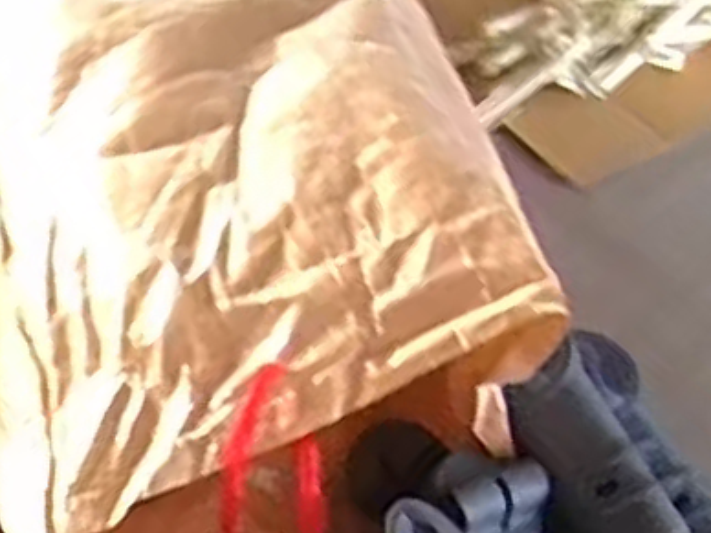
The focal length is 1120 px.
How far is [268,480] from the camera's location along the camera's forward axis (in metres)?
0.720

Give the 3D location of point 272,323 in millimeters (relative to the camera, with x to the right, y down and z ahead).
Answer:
(-43, 28, 564)

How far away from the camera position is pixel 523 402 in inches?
26.48

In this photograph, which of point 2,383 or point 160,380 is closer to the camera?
point 160,380

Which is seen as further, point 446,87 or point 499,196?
point 446,87

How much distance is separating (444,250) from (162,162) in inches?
6.82

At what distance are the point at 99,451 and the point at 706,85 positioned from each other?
0.708 m

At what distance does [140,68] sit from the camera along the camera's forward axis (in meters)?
0.675

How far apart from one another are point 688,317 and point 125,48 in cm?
45.8

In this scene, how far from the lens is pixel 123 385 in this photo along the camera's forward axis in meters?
0.583

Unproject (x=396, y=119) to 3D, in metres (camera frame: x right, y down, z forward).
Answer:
(0.022, -0.081, 0.620)

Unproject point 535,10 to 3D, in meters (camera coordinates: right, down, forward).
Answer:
(0.154, -0.222, 0.980)

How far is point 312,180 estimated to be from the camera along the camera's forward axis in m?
0.600

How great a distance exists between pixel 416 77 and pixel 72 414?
0.896 feet

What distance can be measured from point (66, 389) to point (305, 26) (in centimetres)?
26.1

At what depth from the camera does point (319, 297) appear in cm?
56.1

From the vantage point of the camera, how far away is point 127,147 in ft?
2.108

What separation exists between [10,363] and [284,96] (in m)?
0.225

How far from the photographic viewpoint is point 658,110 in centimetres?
103.3

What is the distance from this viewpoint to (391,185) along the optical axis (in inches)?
23.14

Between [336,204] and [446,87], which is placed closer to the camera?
[336,204]
